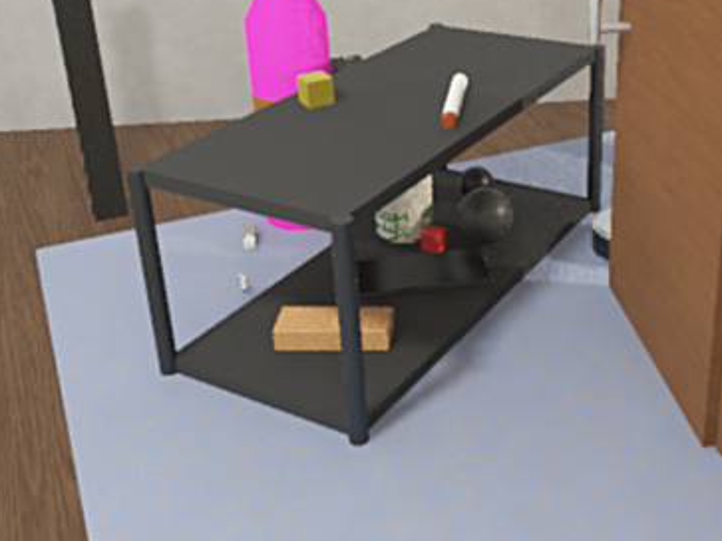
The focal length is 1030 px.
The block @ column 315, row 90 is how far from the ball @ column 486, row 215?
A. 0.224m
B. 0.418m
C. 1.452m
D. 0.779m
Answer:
A
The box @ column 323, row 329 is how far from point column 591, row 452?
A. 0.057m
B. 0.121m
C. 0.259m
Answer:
C
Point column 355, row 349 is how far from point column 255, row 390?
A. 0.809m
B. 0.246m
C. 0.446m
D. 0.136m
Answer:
D
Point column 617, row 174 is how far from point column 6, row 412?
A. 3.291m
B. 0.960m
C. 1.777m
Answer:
C
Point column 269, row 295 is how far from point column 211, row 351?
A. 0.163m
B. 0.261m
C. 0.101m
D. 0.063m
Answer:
C
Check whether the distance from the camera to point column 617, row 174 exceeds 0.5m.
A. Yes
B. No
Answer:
A
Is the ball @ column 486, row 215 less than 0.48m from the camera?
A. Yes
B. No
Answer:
B
